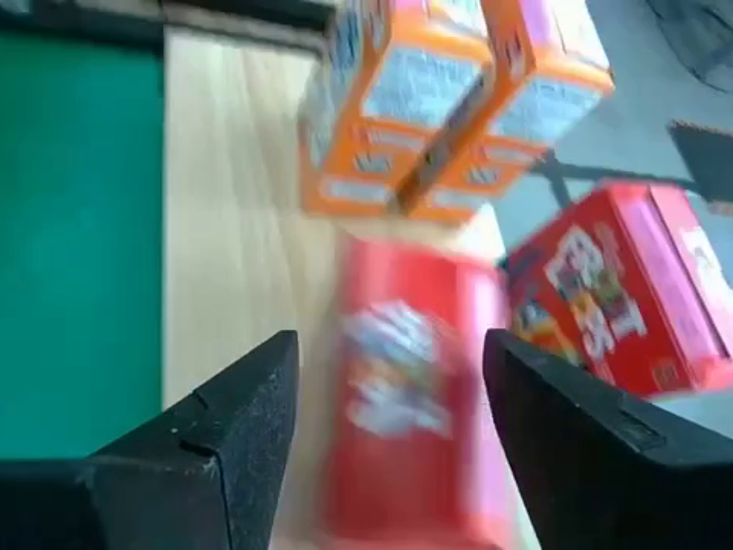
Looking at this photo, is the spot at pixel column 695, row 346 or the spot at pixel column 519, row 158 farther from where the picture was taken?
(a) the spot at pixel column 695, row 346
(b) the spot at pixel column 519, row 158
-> (b) the spot at pixel column 519, row 158
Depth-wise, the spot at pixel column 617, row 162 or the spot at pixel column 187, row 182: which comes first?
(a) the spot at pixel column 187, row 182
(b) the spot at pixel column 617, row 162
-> (a) the spot at pixel column 187, row 182
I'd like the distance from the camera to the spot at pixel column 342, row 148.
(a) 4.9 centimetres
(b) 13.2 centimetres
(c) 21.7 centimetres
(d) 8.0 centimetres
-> (c) 21.7 centimetres
